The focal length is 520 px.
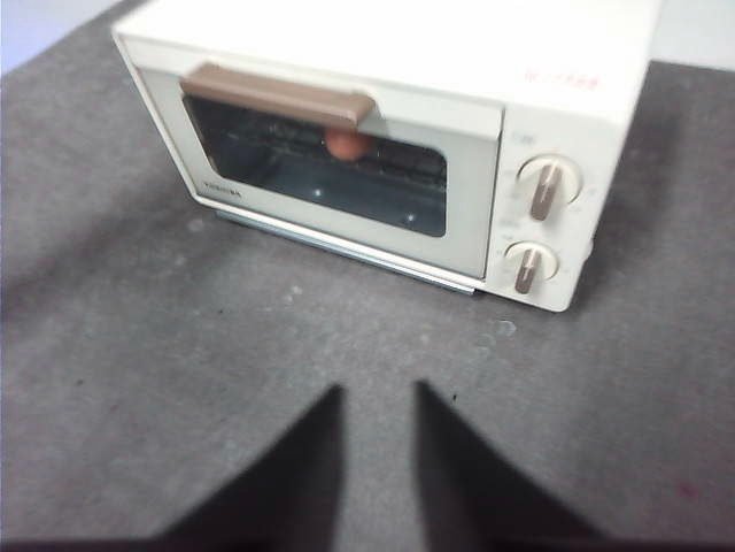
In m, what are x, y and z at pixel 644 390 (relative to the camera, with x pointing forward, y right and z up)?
(0.381, 0.196, -0.085)

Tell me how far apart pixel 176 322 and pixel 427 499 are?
1.303 ft

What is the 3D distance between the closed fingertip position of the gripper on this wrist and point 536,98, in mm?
217

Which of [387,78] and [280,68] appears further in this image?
[280,68]

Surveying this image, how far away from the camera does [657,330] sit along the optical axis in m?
0.412

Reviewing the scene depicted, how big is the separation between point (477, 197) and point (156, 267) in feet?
1.038

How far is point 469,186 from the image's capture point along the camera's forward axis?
0.345m

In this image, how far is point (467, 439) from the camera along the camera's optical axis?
92mm

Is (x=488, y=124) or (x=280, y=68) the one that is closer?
(x=488, y=124)

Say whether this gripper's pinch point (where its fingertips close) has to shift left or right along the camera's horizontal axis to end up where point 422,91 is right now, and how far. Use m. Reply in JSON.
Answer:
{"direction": "right", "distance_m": 0.025}

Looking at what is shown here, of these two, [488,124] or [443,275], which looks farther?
[443,275]

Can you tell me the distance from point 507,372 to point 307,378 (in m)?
0.155

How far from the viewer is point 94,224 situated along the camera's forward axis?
1.765 feet

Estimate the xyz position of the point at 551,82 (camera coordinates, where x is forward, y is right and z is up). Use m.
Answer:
(0.287, 0.096, 0.106)

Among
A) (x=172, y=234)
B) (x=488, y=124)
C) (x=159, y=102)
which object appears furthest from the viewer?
(x=172, y=234)

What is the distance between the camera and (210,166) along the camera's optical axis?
47.0 centimetres

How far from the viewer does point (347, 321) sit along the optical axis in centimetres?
43.9

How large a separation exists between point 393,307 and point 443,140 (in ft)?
0.549

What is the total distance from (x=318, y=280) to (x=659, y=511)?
30.8cm

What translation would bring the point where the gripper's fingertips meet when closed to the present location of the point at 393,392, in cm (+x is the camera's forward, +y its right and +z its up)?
(27.2, 1.2, -6.1)

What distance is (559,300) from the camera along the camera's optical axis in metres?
0.386

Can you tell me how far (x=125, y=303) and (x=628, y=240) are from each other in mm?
458

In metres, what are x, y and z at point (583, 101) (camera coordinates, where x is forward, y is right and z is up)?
(0.274, 0.109, 0.091)

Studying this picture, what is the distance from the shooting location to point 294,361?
0.418m

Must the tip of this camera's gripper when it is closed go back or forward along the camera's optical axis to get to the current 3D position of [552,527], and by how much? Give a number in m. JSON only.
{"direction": "back", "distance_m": 0.056}

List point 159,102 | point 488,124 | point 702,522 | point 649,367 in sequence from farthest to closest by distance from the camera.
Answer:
point 159,102, point 649,367, point 702,522, point 488,124

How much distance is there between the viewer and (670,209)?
1.610ft
